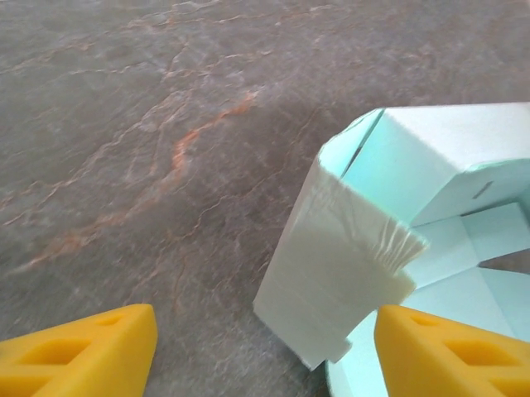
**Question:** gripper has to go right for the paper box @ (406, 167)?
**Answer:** yep

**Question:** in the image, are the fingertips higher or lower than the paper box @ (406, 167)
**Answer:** lower

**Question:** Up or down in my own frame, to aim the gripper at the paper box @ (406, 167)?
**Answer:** up

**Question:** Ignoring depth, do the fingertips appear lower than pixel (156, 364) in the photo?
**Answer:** nope

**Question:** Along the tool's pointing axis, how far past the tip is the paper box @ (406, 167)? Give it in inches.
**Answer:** 1.6 in

